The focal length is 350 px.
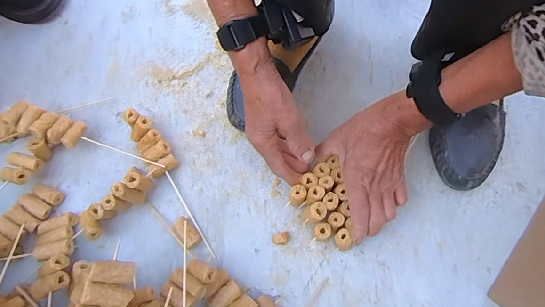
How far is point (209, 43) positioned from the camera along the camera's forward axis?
0.534m

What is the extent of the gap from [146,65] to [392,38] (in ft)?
1.221

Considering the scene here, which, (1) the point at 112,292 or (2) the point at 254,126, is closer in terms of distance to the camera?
(1) the point at 112,292

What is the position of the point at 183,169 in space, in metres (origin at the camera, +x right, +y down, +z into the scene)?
(-0.119, 0.022, 0.474)

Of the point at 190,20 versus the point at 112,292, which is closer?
the point at 112,292

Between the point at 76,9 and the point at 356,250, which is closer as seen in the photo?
the point at 356,250

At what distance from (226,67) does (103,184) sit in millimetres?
238

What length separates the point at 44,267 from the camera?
39.9cm

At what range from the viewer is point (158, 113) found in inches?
19.82

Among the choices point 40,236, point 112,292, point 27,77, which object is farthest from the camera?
point 27,77

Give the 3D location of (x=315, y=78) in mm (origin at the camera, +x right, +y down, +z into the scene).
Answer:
(62, -109, 513)

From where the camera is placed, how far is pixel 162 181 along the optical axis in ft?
1.523

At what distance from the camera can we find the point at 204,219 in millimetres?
448

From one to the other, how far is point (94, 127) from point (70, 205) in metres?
0.111

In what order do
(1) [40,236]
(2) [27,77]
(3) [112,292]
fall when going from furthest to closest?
(2) [27,77], (1) [40,236], (3) [112,292]

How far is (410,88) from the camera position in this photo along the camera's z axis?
35.2 cm

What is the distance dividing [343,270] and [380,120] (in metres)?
0.185

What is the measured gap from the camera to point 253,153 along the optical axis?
0.477 metres

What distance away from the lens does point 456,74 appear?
0.315 m

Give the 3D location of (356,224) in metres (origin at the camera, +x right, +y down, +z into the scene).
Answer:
(0.092, 0.078, 0.388)

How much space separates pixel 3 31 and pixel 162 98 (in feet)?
0.940

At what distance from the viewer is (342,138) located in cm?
39.7

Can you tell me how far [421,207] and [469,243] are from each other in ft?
0.219
